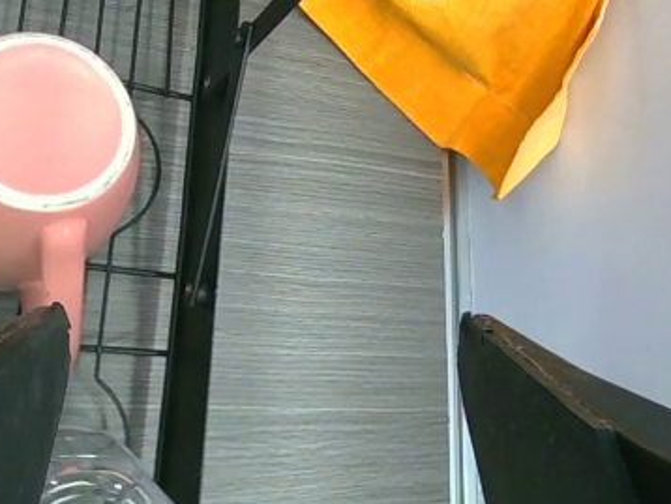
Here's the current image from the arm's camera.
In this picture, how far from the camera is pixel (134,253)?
Close to 35 centimeters.

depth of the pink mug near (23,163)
It's roughly 21 centimeters from the lens.

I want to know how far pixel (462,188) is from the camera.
The depth is 46 centimeters.

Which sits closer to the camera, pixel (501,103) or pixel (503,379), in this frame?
Pixel (503,379), I think.

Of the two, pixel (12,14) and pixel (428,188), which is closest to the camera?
I'd say pixel (12,14).

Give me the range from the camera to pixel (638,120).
Roughly 40 centimeters.

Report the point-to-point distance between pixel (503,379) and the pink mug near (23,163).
Just about 16 centimeters.

